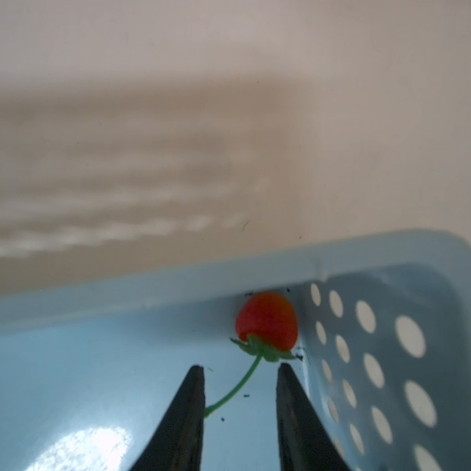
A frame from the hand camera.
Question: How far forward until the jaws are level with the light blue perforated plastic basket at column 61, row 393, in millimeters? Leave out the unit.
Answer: 13

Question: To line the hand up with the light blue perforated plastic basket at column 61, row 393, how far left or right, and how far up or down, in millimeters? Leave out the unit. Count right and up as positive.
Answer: [-77, -26]

